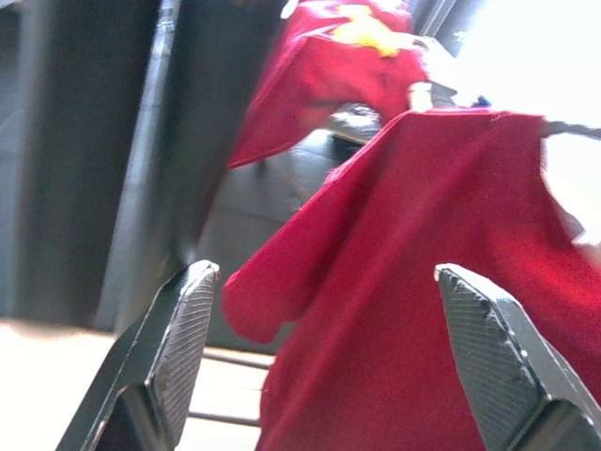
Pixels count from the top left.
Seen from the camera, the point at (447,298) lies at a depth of eleven centimetres.
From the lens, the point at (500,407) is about eight centimetres away.
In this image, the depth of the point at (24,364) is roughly eighty-three centimetres.
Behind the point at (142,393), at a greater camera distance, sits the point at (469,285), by three centimetres.
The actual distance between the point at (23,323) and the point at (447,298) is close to one hundred four centimetres.
